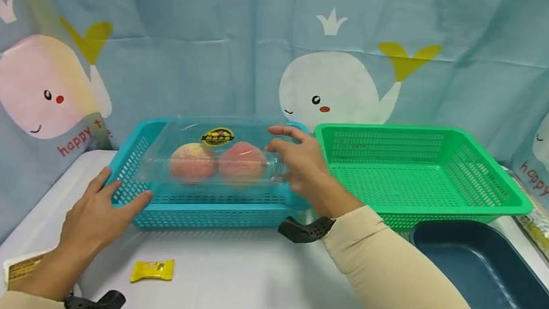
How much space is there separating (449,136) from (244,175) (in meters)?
0.49

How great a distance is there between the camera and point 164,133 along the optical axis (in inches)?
21.49

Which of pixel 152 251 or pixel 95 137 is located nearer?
pixel 152 251

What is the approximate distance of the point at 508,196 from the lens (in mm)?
531

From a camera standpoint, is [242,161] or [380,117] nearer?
[242,161]

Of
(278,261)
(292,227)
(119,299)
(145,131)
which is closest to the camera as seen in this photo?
(292,227)

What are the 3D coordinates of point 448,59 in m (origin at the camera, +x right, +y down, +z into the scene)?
(0.334, -0.202, 0.566)

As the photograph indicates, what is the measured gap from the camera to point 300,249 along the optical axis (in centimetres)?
53.2

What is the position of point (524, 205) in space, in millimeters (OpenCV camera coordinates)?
(412, 93, 491)

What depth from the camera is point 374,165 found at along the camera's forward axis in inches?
28.22

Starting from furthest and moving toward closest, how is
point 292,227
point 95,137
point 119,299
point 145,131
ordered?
point 95,137
point 145,131
point 119,299
point 292,227

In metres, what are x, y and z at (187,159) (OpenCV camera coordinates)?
(-0.133, 0.008, 0.484)

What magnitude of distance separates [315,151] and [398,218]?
22.6 cm

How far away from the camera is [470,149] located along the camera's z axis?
0.63 metres

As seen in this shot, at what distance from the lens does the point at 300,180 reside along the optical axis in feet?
1.38

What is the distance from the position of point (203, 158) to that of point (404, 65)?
0.42 m

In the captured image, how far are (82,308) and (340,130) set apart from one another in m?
0.53

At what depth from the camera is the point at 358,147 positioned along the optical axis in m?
0.70

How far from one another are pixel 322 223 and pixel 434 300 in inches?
5.53

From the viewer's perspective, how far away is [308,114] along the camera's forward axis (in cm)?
65.8

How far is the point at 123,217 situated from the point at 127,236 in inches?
5.25

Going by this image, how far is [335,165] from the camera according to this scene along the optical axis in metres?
0.71
